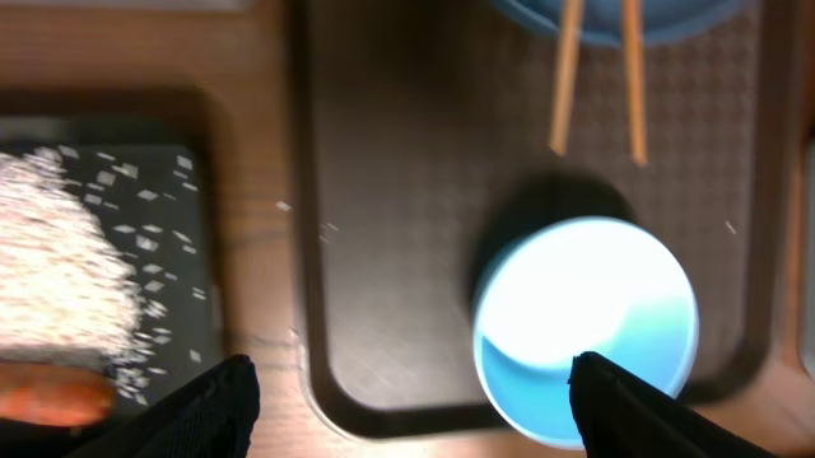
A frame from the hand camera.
<question>Toward which side of the frame must the carrot at <52, 395> be moved to get to the light blue cup at <583, 288>? Say left or right.</question>
<answer>Right.</answer>
<question>The carrot at <52, 395> stays where it is. Does the light blue cup at <583, 288> need to move up or down in the image to get there?</question>
<answer>Down.</answer>
<question>Determine whether a 33 cm forward translation of the gripper leaves the fingertips short of the point level with the light blue cup at <583, 288>. True or false?</question>
<answer>False.</answer>
